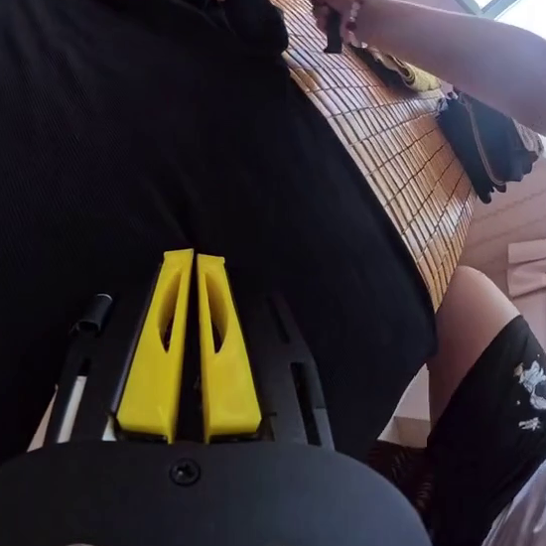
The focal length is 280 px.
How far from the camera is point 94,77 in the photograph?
150 mm

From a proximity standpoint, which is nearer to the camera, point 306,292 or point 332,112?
point 306,292

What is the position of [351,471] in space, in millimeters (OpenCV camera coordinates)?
(20, 43, 53)

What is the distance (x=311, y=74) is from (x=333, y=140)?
12.4 centimetres

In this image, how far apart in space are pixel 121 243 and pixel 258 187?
0.11 metres

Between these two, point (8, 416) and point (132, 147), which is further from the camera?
point (132, 147)

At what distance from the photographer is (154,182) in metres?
0.16

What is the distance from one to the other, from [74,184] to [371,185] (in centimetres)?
30.3

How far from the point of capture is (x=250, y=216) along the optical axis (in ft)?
0.64

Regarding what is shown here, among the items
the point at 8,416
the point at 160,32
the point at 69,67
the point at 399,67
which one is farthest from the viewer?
the point at 399,67

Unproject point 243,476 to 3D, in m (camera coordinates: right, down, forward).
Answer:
(-0.003, 0.041, 0.048)

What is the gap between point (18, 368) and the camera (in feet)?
0.32

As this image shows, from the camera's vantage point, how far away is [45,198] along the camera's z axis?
0.12 m

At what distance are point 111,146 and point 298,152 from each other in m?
0.16

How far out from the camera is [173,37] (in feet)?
0.66

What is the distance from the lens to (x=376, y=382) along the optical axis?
0.777ft

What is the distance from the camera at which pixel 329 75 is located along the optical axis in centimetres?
34.7

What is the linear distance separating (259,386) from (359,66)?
1.877 ft

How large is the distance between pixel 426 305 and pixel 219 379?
30.6cm

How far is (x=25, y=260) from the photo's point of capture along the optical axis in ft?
0.36

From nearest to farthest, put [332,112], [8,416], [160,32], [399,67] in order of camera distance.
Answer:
[8,416] < [160,32] < [332,112] < [399,67]

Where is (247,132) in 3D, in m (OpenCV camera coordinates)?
(-0.017, -0.117, 0.216)

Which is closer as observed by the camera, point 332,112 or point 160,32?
point 160,32
